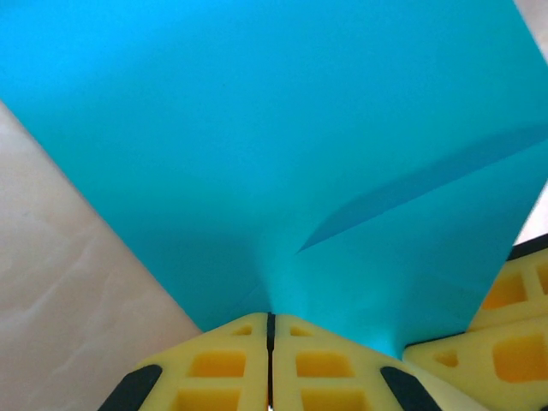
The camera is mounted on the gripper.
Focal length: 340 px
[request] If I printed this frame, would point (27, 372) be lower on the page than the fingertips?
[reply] Yes.
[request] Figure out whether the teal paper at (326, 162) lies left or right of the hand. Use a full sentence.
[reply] In this image, the teal paper at (326, 162) sits on the gripper's right.
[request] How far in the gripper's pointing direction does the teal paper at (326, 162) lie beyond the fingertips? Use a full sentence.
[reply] Depth-wise, along the approach, the teal paper at (326, 162) lies in front of the fingers by 22 mm.
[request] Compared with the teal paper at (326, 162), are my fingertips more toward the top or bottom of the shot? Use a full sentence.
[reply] The fingertips are closer to the bottom edge than the teal paper at (326, 162).
